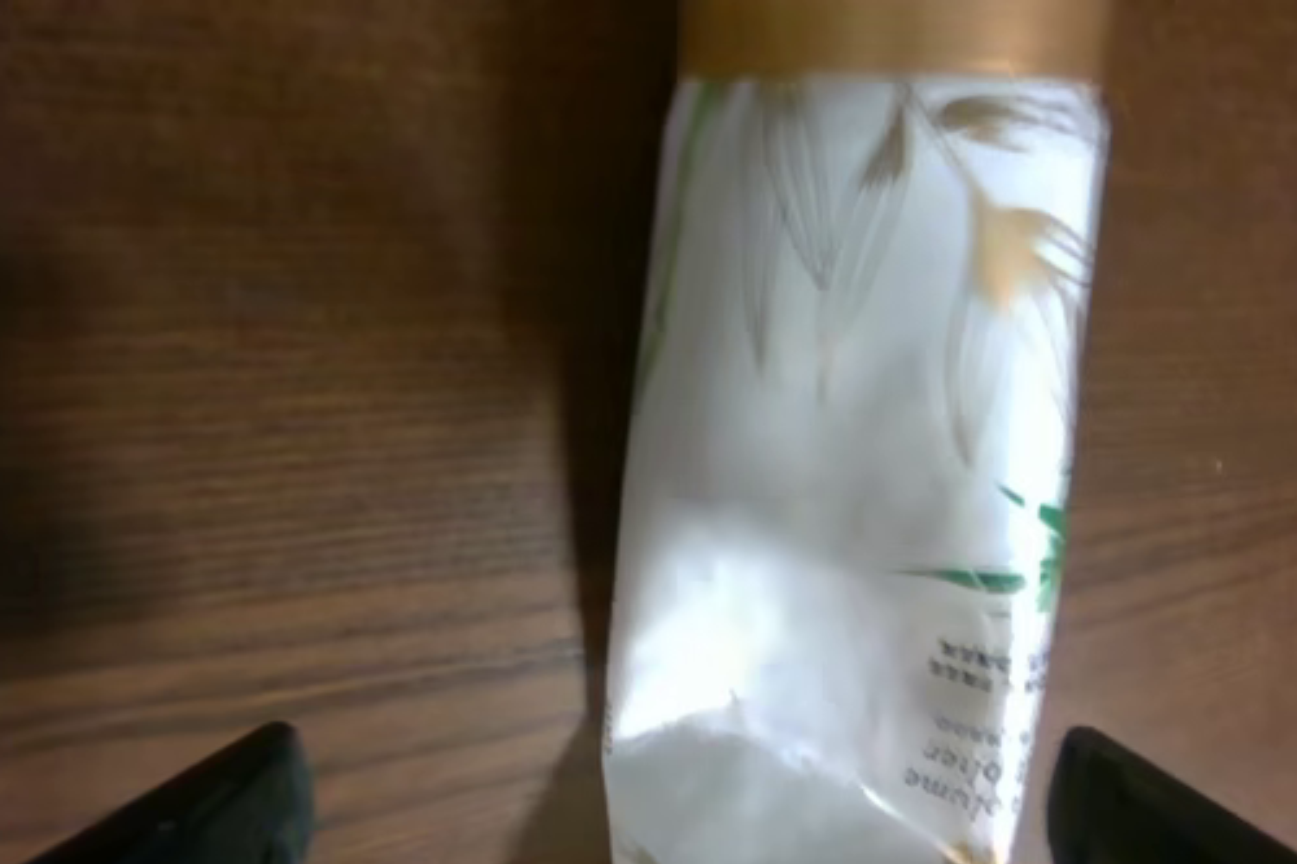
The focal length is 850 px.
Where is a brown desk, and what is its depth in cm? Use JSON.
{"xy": [211, 310], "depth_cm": 10.0}
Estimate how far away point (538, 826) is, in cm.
13.8
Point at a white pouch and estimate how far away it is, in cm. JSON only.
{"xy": [857, 520], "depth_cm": 10.2}
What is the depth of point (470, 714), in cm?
12.8
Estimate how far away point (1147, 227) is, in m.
0.160
